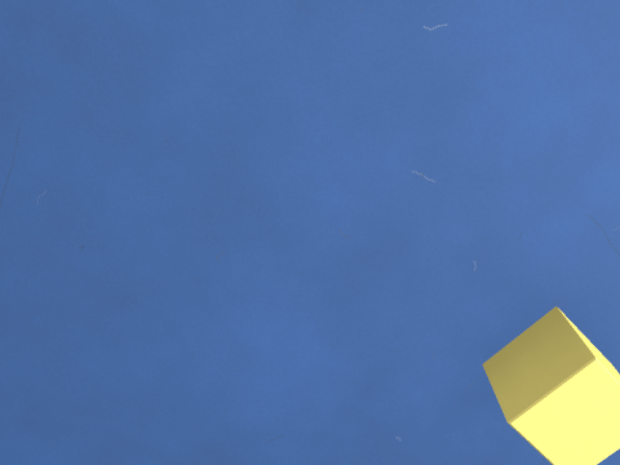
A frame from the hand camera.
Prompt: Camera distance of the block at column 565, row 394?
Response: The image puts the block at column 565, row 394 at a depth of 0.172 meters.

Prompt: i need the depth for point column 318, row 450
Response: The range from the camera to point column 318, row 450 is 0.221 meters.

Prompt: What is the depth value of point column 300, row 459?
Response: The image puts point column 300, row 459 at a depth of 0.223 meters.

